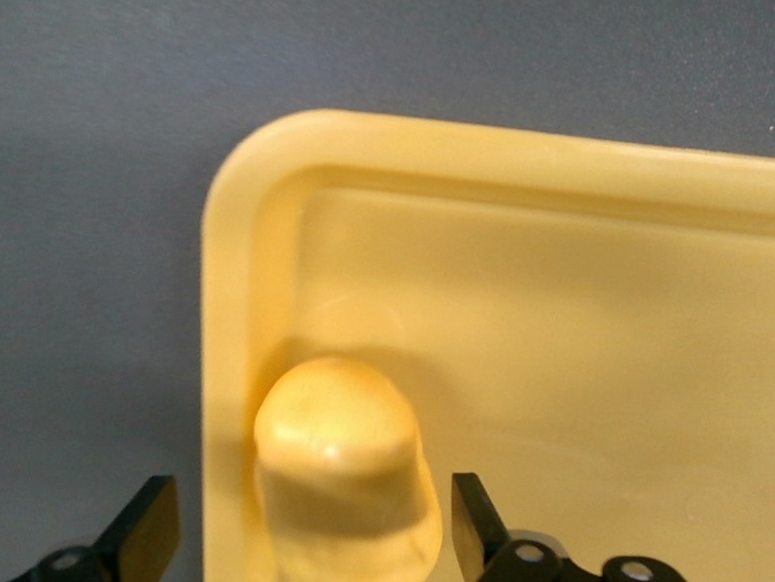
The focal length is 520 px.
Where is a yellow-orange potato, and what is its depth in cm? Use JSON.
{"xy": [345, 482], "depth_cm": 15.4}
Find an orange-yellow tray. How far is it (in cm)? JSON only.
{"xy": [560, 169], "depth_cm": 14.1}
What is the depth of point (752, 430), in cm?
18.2
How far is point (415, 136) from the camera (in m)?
0.139
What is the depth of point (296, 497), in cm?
15.8
